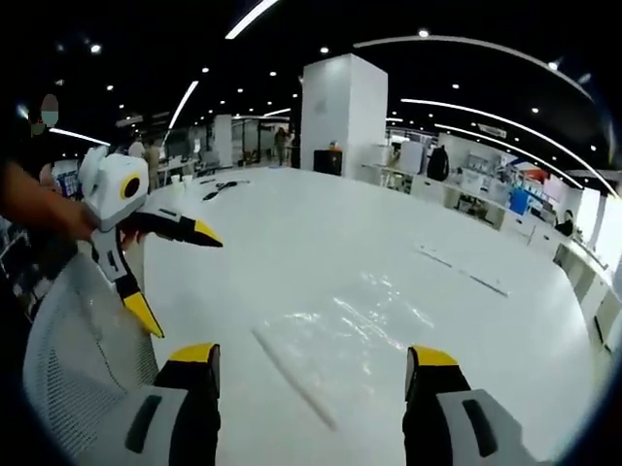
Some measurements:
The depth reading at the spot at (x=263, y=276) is thirty-seven centimetres.
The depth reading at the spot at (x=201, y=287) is thirty-two centimetres.
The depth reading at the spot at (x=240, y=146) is five hundred seventy-one centimetres.
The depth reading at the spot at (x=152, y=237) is forty-eight centimetres.
